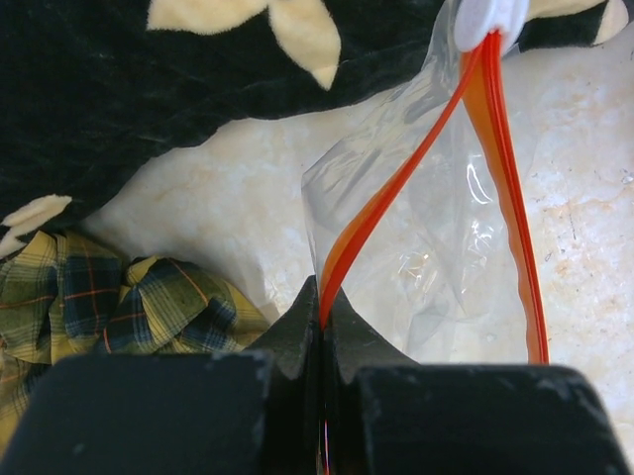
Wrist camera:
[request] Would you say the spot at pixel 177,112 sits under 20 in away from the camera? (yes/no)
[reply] Yes
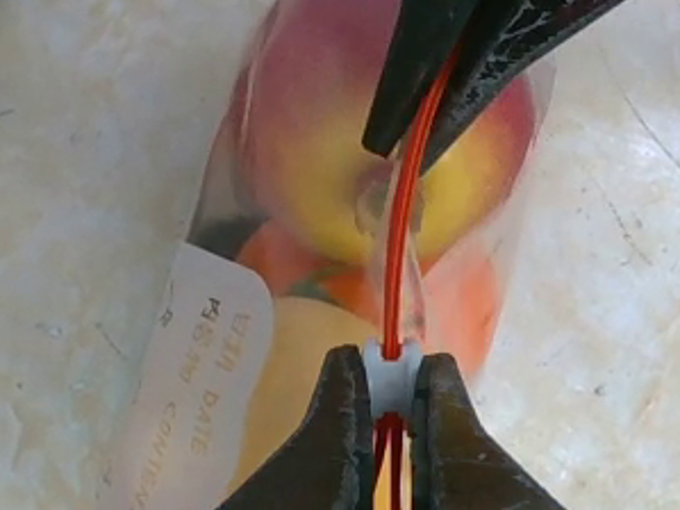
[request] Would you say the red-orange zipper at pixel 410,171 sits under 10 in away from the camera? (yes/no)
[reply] Yes
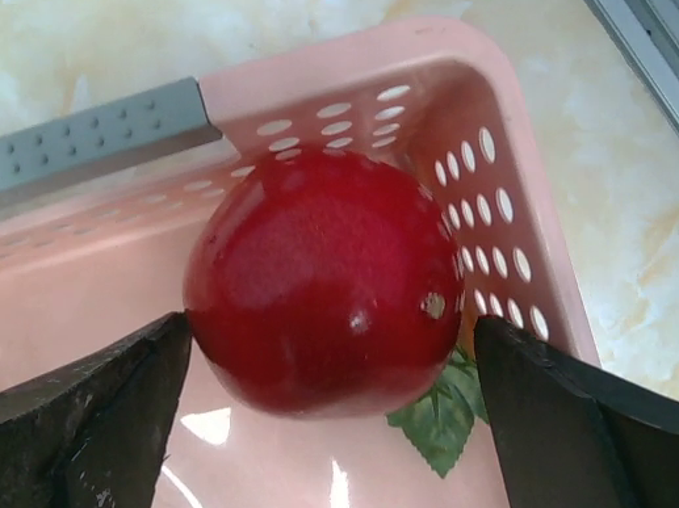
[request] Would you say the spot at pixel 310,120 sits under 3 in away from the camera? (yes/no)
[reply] No
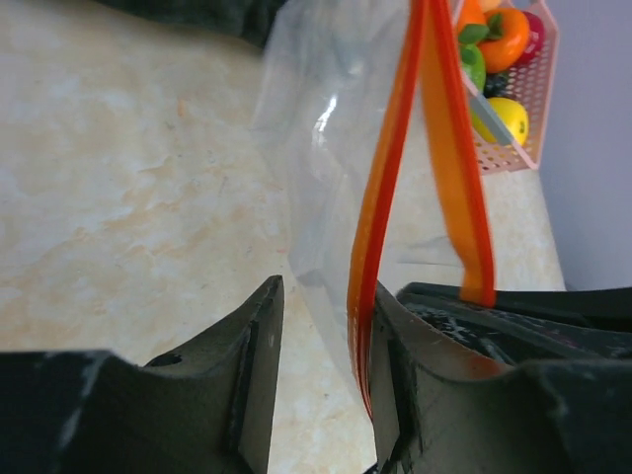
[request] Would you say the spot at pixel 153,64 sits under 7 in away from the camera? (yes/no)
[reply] No
